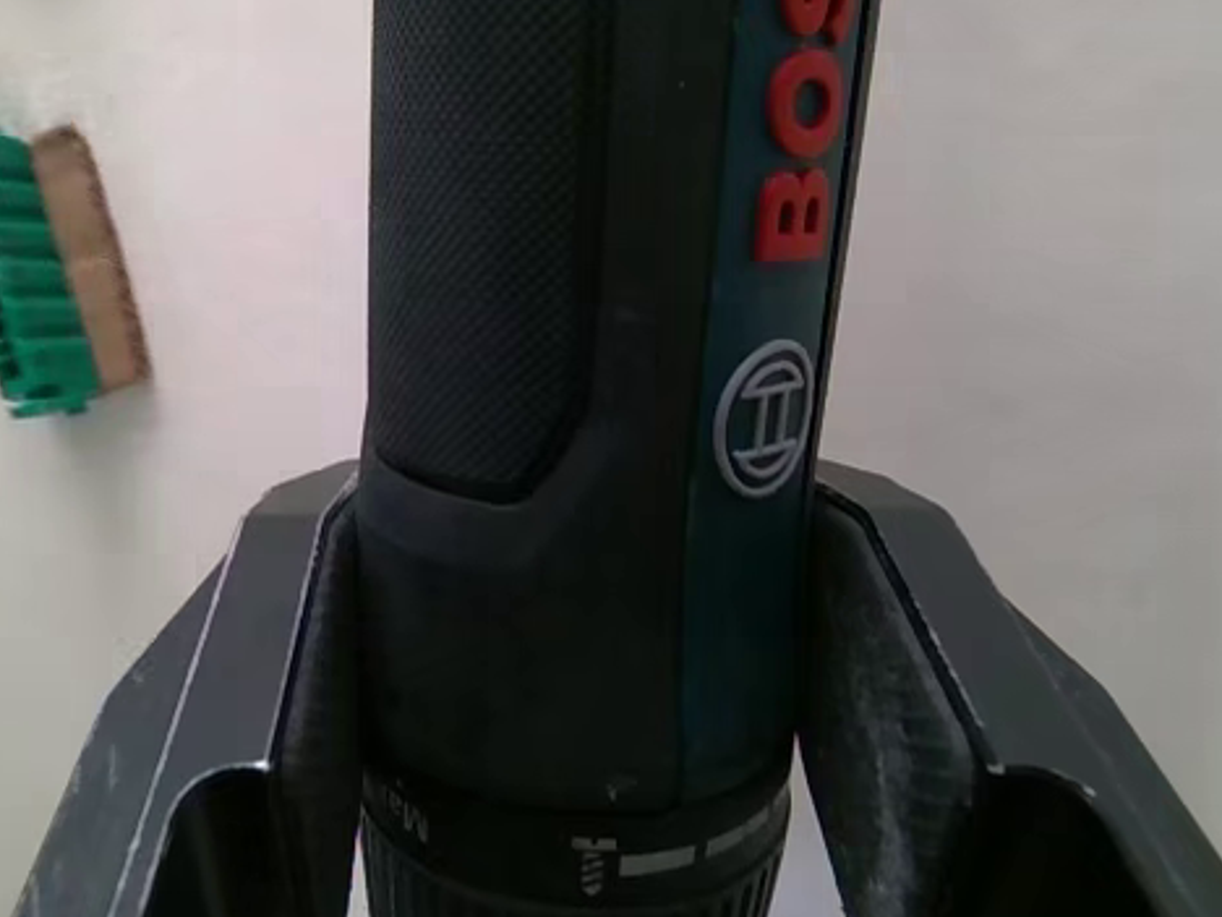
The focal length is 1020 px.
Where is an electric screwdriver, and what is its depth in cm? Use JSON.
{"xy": [625, 3], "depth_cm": 6.1}
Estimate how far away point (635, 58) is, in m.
0.061
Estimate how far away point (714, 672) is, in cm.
7.3
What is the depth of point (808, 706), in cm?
8.3
